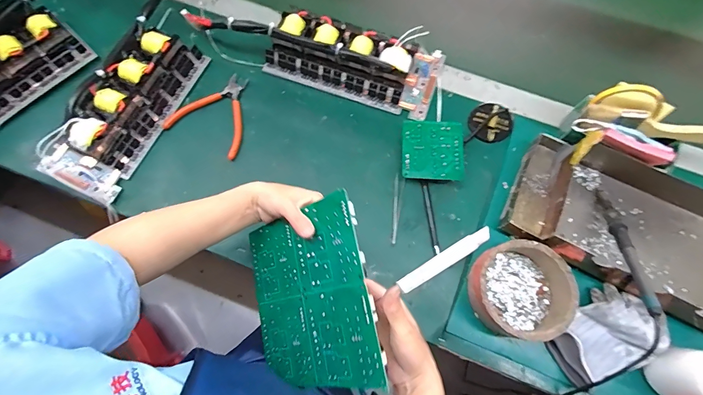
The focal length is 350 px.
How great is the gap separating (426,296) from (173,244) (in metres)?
0.34

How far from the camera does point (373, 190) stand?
0.55 m

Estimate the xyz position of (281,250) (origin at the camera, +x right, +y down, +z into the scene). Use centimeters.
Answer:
(-8.2, 6.2, 41.4)

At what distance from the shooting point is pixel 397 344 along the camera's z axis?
12.76 inches

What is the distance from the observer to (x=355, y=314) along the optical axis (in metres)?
0.33

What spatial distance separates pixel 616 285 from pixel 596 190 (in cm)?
14.0

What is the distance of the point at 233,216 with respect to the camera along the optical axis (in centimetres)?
40.5

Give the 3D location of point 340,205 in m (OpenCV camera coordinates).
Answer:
(-0.011, 0.008, 0.352)

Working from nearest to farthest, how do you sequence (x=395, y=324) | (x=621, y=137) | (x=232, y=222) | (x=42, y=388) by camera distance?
(x=42, y=388) → (x=395, y=324) → (x=232, y=222) → (x=621, y=137)

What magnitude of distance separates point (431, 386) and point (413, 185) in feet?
0.96

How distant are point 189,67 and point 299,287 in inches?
17.10

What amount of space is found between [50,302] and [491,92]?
0.63 m

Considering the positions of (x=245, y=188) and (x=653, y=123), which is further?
(x=653, y=123)

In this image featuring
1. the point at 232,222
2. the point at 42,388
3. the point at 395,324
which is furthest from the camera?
the point at 232,222

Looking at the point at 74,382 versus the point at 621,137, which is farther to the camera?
the point at 621,137

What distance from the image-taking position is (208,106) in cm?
58.1

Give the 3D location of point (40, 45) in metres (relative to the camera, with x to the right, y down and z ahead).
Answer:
(-0.502, -0.246, 0.566)

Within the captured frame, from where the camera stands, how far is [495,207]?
21.11 inches

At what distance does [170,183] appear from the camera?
1.787 feet

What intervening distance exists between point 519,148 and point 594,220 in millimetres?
152

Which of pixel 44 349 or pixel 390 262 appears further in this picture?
pixel 390 262

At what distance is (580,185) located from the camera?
537 millimetres

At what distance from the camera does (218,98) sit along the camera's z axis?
58.5 centimetres
